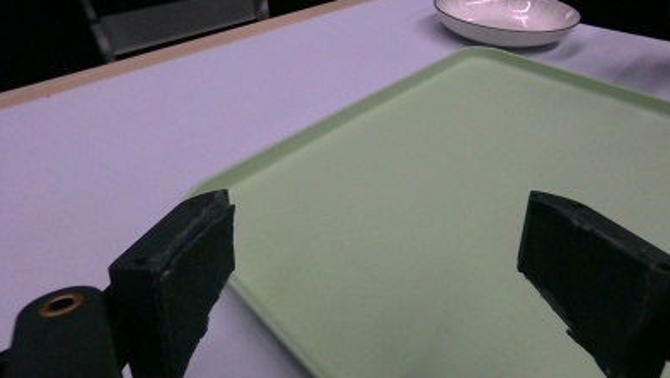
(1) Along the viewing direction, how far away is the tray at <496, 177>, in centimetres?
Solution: 26.7 cm.
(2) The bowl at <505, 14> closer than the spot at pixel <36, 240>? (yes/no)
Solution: No.
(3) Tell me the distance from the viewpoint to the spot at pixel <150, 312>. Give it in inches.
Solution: 2.6 in.
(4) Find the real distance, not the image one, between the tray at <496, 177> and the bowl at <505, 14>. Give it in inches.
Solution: 14.9 in.
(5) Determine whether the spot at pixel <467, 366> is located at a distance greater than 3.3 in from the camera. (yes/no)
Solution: Yes.
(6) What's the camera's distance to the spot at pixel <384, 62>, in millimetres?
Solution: 421 mm.
